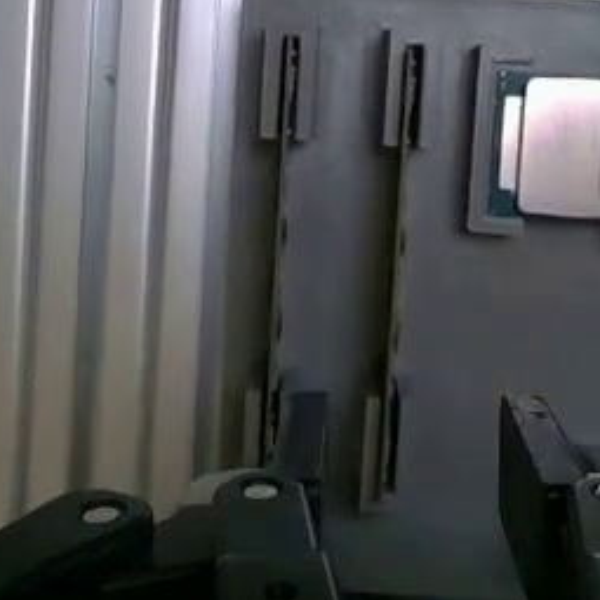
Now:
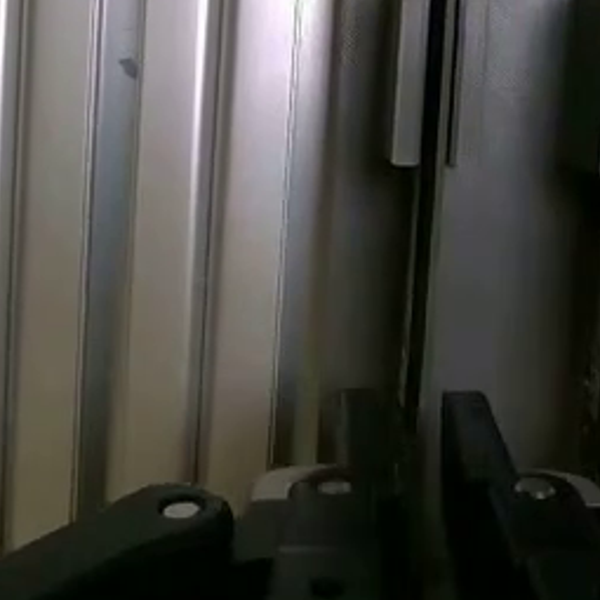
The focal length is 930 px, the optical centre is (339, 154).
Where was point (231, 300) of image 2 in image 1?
[174, 227]
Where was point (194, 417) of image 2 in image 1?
[151, 302]
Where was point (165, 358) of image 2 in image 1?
[133, 264]
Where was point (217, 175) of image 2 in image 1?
[164, 149]
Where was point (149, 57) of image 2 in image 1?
[121, 81]
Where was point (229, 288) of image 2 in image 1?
[172, 220]
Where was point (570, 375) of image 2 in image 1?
[384, 273]
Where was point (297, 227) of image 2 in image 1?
[215, 181]
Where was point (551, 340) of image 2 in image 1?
[372, 251]
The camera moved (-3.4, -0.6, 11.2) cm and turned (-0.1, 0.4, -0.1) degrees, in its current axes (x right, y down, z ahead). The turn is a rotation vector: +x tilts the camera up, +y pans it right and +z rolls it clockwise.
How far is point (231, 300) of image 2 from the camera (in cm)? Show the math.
Same point in image 1: (174, 227)
Lens distortion: small
Without the rotation = (174, 227) rotated by (0.1, -0.4, 0.1) degrees = (167, 225)
Disparity in y = 225 - 300 = -75 px
Pixels from centre = 225 - 154 = 71 px
Depth = (focal length · move down - pixels from centre · move ahead) / disparity = (930 · (-0.6) - 71 · 11.2) / (-75) = (-558 - 795.2) / (-75) = -1353.2 / (-75) = 18.0 cm
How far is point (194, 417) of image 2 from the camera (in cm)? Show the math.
Same point in image 1: (151, 302)
Lens distortion: small
Without the rotation = (151, 302) rotated by (0.1, -0.4, 0.1) degrees = (144, 300)
Disparity in y = 300 - 417 = -117 px
Pixels from centre = 300 - 154 = 146 px
Depth = (focal length · move down - pixels from centre · move ahead) / disparity = (930 · (-0.6) - 146 · 11.2) / (-117) = (-558 - 1635.2) / (-117) = -2193.2 / (-117) = 18.7 cm
